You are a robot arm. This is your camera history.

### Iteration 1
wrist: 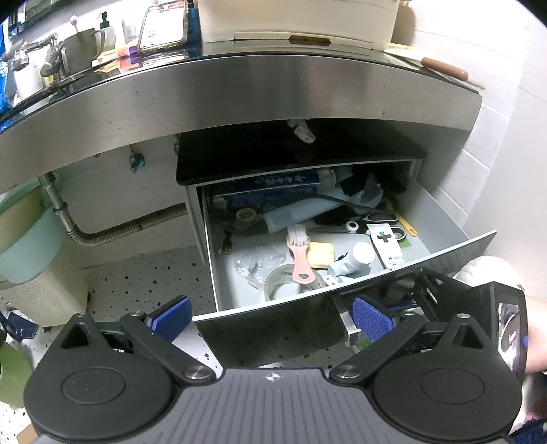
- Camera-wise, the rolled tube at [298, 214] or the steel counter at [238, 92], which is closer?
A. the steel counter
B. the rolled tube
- A. the steel counter
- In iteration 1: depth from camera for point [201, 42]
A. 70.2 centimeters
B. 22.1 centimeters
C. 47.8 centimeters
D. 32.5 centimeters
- D. 32.5 centimeters
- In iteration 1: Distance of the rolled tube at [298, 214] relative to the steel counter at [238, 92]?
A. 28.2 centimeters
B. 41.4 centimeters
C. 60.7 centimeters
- A. 28.2 centimeters

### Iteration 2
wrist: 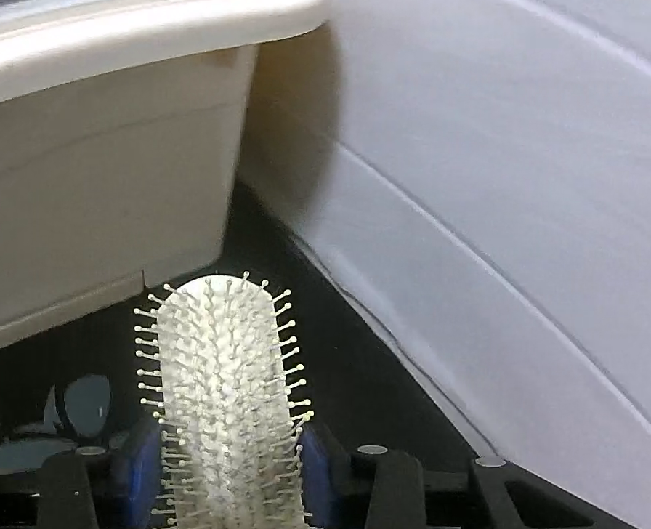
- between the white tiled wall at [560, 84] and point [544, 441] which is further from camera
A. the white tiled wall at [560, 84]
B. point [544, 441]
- B. point [544, 441]
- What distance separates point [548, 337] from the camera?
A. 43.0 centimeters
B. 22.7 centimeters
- B. 22.7 centimeters
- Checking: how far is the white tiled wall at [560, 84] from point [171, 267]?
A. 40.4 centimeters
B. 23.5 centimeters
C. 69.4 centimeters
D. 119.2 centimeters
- B. 23.5 centimeters
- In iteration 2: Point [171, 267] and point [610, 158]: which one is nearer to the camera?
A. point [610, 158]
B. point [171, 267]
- A. point [610, 158]
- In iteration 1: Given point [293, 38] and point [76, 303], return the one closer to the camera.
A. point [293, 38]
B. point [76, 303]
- A. point [293, 38]

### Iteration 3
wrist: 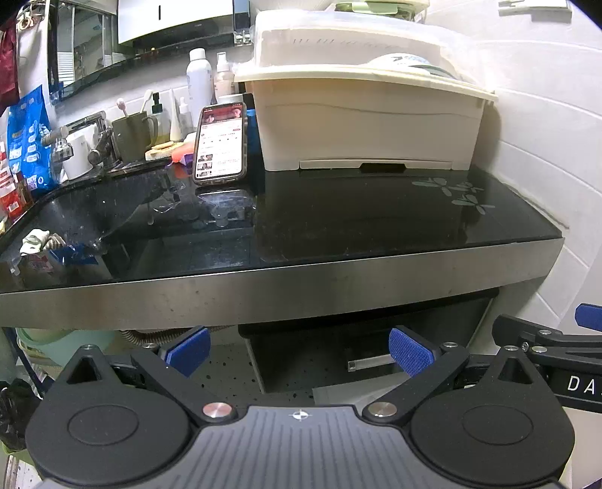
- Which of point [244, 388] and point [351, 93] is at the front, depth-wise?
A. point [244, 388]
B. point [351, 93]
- B. point [351, 93]
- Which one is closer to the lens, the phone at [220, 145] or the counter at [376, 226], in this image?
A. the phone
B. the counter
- B. the counter
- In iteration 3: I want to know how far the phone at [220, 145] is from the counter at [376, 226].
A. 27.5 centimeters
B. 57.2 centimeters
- A. 27.5 centimeters
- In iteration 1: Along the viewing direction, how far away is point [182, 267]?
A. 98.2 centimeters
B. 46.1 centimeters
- A. 98.2 centimeters
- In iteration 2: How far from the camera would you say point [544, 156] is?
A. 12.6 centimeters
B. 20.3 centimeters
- B. 20.3 centimeters
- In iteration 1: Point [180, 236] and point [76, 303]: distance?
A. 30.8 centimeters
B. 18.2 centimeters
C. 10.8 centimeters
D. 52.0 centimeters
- D. 52.0 centimeters
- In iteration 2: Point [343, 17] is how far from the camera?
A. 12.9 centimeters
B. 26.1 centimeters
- B. 26.1 centimeters
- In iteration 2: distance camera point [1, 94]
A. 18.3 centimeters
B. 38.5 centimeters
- A. 18.3 centimeters
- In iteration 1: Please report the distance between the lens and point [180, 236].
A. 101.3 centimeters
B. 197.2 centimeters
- A. 101.3 centimeters
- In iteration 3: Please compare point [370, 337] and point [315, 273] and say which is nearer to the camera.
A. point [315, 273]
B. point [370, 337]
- A. point [315, 273]
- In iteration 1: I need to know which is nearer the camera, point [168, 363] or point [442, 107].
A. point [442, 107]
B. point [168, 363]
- B. point [168, 363]
